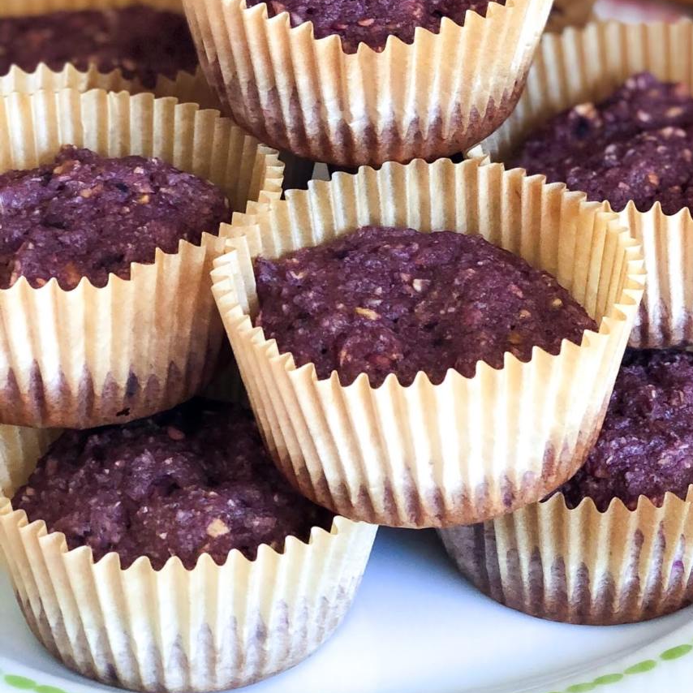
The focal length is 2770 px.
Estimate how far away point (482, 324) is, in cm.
44.7
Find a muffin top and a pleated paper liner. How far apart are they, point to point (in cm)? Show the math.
Muffin top: pixel (411, 305), depth ≈ 45.3 cm
Pleated paper liner: pixel (456, 412), depth ≈ 43.4 cm
Difference in the image plane ≈ 1.8 cm
Depth difference = 45.3 - 43.4 = 1.9 cm
Total distance = √(difference in the image plane² + depth difference²) = √(1.8² + 1.9²) = 2.6 cm
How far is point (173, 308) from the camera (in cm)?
45.2
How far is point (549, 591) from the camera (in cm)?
47.2
